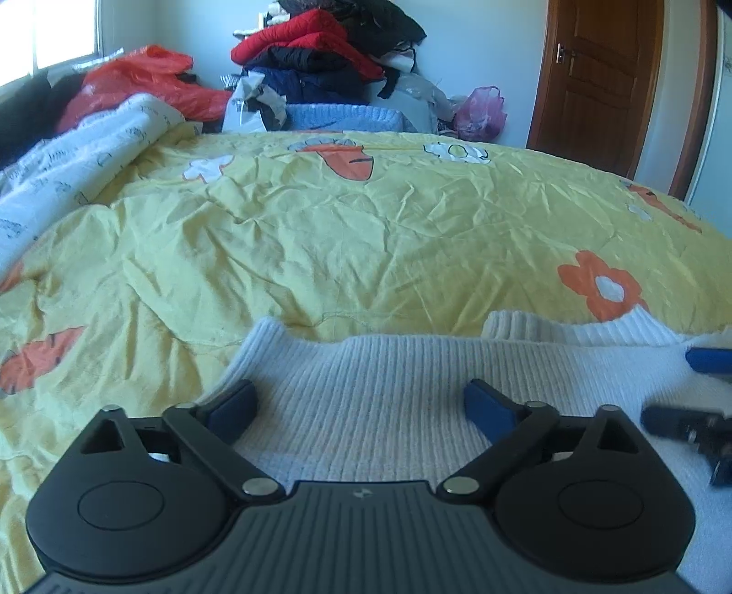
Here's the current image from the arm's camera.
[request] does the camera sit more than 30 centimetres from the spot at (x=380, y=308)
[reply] no
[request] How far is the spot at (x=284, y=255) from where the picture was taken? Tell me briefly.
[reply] Maybe 22.9 centimetres.
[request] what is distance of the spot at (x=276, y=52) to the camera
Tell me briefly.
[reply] That's 112.9 centimetres.
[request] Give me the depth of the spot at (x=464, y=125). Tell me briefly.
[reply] I'd estimate 158.9 centimetres.
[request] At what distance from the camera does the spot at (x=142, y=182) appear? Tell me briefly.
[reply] 32.1 centimetres, roughly.
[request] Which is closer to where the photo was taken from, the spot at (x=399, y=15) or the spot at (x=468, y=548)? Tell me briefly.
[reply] The spot at (x=468, y=548) is closer to the camera.
